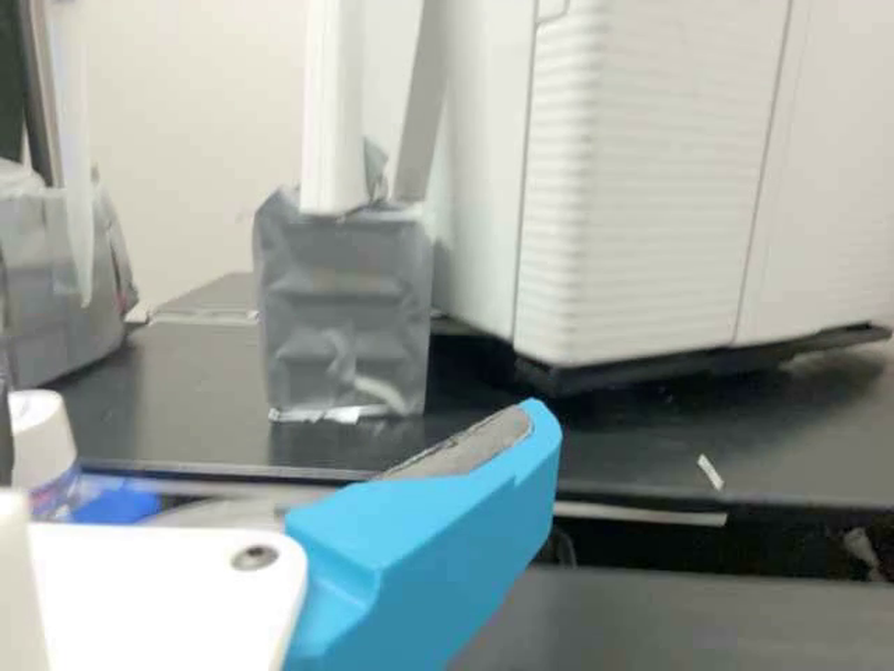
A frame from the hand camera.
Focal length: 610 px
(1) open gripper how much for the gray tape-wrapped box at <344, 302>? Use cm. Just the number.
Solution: 9.1
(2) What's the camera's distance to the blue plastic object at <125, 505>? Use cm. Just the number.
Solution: 26.9
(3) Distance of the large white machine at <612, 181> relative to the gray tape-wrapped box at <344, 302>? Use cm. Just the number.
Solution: 15.0
